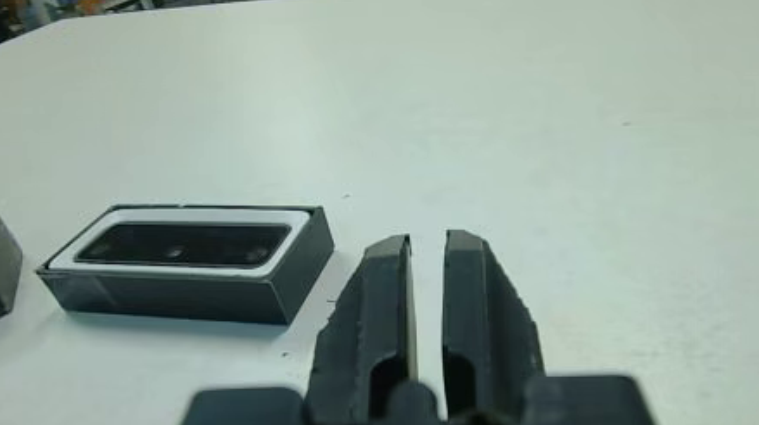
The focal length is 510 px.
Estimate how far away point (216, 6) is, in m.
0.682
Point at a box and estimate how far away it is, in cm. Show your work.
Location: (135, 263)
Opposite edges: (47, 260), (322, 266)
Span in pixels = sqrt((322 - 47)^2 + (266 - 260)^2) = 275 px
Physical span: about 10.7 cm
Distance = focal length * physical span / span in pixels = 510 * 10.7 / 275 = 19.8 cm
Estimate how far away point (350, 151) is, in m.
0.293
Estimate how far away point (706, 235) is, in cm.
19.1
